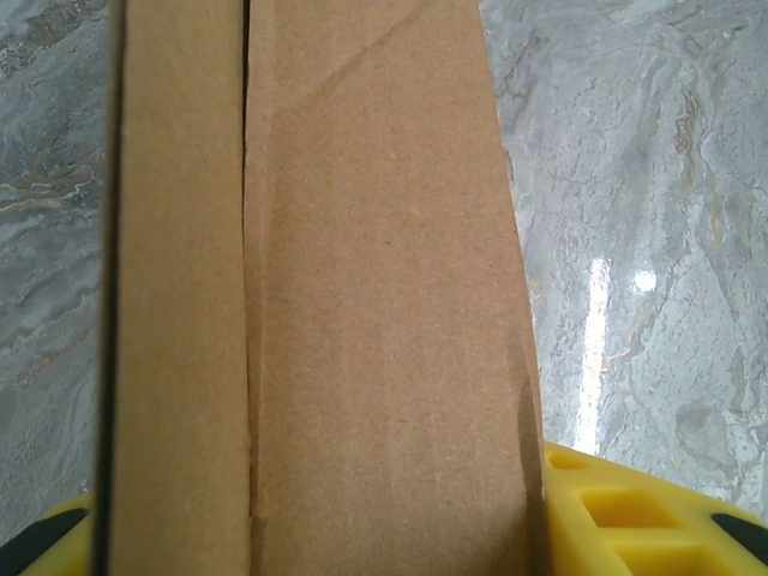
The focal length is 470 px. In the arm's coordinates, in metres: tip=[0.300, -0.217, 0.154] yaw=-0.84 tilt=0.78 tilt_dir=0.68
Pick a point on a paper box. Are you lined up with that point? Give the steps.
Paper box: pixel (360, 299)
Going straight down, the gripper lands at: (396, 465)
Offset right in the picture ≈ -0.007 m
Offset up in the picture ≈ 0.027 m
Picture right, in the arm's axes = (cos(yaw), sin(yaw)) = (cos(-0.84), sin(-0.84)) = (0.667, -0.745)
Picture up, in the arm's axes = (-sin(yaw), cos(yaw)) = (0.745, 0.667)
Move = offset right × picture right + offset up × picture up = -0.007 × (0.667, -0.745) + 0.027 × (0.745, 0.667) = (0.015, 0.023) m
Goal = tip + move = (0.300, -0.217) + (0.015, 0.023) = (0.315, -0.194) m
Length of the move = √(0.015² + 0.023²) = 0.027 m
Lined up (within 0.02 m)? 0.027 ≥ 0.02, so no
